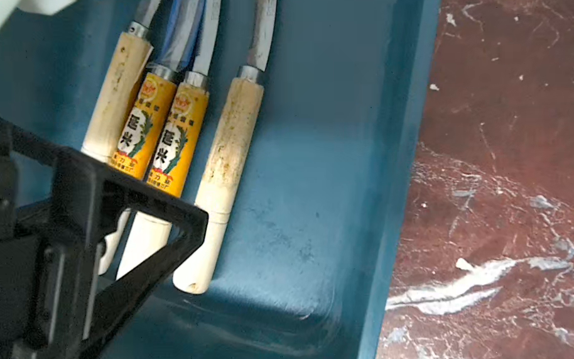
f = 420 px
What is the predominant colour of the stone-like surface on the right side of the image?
Reddish brown
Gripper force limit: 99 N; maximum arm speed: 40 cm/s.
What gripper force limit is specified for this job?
99 N
Estimate the camera's range to pixel 39,107. Measure in millimetres. Return JSON.
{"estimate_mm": 280}
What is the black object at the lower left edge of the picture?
It is part of the gripper.
how far away is the dark teal storage box @ 317,121 from the camera in this shot
Measure in millimetres. Return JSON.
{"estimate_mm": 270}
Checking: how far is pixel 457,122 from my camera right now in millimetres? Return JSON.
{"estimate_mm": 258}
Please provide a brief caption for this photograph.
Wooden-handled bladed tools in a tray
So how far is the dark teal storage box @ 317,121 from pixel 457,122 in millimetres? Return JSON.
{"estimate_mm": 85}
